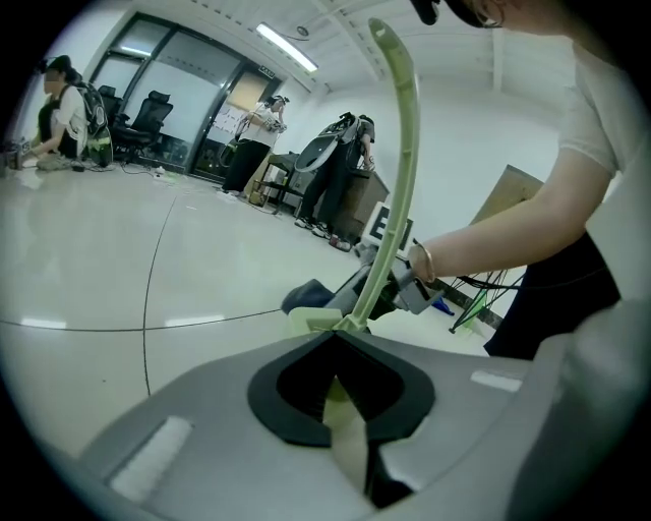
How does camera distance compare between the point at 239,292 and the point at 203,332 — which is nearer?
the point at 203,332

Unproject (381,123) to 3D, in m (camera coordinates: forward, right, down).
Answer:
(1.648, 0.728, -1.848)

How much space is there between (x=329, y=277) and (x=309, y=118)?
3.679 metres

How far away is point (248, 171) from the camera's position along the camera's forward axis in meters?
1.696

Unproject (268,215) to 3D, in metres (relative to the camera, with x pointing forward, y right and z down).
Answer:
(1.318, -0.556, -0.388)

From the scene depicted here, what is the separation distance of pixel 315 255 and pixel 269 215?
2.875 feet

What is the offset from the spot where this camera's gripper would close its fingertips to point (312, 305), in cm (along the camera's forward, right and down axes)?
(9.9, -3.1, 1.4)

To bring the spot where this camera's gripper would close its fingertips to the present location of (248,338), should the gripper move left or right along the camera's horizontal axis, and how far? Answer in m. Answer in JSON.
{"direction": "left", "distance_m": 0.125}

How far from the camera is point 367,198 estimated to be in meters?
1.377

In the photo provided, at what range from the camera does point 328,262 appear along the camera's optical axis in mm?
733

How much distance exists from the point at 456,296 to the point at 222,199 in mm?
2230

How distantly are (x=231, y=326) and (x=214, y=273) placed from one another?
0.151 meters

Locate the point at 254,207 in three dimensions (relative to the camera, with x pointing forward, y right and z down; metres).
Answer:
(1.462, -0.771, -0.527)

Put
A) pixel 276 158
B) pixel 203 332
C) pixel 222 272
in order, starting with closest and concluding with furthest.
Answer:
pixel 203 332, pixel 222 272, pixel 276 158

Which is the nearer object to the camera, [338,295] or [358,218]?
[338,295]

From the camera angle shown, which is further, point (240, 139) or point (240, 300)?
point (240, 139)

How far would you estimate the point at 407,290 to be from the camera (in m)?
0.201

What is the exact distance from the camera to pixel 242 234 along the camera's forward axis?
576 millimetres

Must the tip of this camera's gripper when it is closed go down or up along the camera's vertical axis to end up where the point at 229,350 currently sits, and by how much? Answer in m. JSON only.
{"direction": "down", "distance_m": 0.068}

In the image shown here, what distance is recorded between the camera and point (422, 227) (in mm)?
1384

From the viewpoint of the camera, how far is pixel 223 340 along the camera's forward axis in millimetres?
169

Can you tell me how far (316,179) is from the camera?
1373mm

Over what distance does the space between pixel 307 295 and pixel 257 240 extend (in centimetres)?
47.7

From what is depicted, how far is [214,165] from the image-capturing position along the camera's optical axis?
2.361 meters

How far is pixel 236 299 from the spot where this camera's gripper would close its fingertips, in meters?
0.229

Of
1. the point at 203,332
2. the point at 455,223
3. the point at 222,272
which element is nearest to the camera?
the point at 203,332

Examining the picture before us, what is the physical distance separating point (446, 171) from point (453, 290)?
3.920ft
